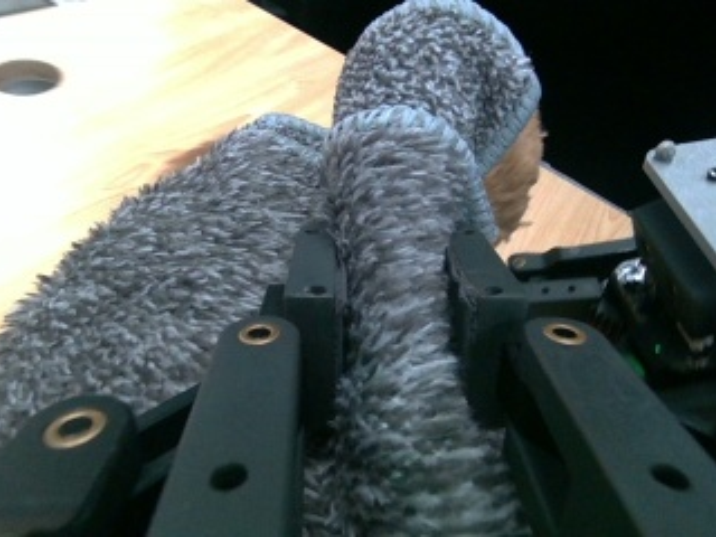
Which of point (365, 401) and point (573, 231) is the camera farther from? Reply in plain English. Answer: That would be point (573, 231).
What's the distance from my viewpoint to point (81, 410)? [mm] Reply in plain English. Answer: Its depth is about 61 mm.
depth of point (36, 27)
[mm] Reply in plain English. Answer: It's roughly 402 mm from the lens.
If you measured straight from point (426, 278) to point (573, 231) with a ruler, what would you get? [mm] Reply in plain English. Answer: approx 325 mm
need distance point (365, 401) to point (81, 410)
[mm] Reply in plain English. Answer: Close to 43 mm.
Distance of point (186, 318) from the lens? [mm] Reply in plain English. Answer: Close to 99 mm.
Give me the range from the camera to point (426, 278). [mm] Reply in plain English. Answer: That's 93 mm.
